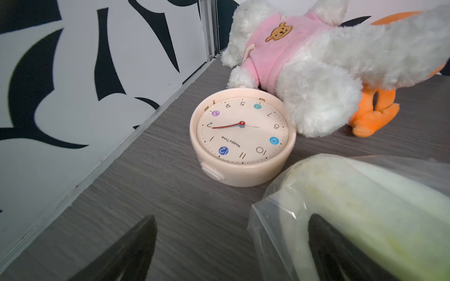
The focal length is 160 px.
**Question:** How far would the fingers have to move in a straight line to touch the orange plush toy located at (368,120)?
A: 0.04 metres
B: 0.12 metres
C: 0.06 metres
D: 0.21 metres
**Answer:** D

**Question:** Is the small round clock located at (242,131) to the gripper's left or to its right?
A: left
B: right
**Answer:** B

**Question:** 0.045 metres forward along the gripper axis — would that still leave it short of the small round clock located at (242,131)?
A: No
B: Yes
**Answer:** B

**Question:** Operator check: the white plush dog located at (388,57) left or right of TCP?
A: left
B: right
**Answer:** B

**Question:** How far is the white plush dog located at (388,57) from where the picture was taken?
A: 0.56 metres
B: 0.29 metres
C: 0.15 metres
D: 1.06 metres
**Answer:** C

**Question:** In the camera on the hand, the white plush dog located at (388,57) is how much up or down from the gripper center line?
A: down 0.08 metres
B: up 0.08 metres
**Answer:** B

